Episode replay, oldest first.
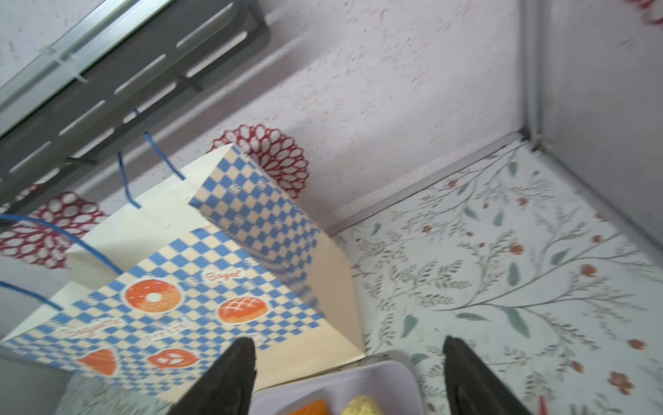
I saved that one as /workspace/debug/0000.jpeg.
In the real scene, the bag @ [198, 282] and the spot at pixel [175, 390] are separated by 23.0 cm, point to point.
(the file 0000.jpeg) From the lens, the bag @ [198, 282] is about 26.1 cm away.
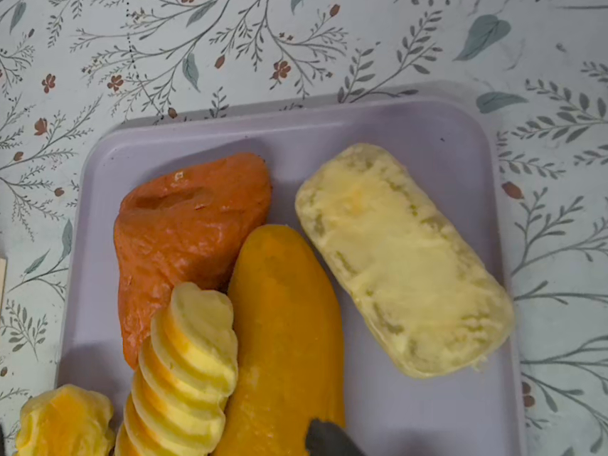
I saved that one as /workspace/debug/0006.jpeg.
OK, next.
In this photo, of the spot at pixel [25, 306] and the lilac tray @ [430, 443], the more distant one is the spot at pixel [25, 306].
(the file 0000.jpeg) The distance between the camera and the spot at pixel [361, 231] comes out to 50.7 cm.
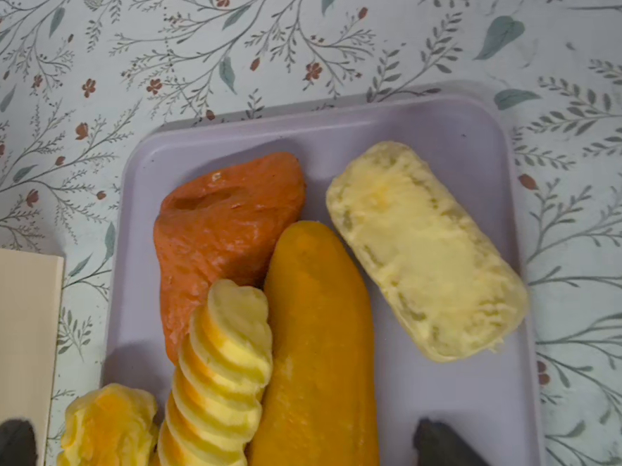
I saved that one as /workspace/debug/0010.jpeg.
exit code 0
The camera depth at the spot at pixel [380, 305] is 29.9 cm.
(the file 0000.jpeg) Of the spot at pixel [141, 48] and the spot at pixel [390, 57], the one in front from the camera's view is the spot at pixel [141, 48].
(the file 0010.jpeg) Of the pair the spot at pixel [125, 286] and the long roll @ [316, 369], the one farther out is the spot at pixel [125, 286].
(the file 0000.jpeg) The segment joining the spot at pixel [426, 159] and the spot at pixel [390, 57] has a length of 19.7 cm.
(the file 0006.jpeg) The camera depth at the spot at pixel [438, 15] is 32.3 cm.
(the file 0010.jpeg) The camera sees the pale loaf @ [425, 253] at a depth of 25.1 cm.
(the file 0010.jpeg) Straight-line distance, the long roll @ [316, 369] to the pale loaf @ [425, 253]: 7.8 cm.
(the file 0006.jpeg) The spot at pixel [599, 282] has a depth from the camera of 28.6 cm.
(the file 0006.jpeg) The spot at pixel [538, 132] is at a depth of 30.2 cm.
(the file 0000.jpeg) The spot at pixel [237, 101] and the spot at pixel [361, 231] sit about 28.8 cm from each other.
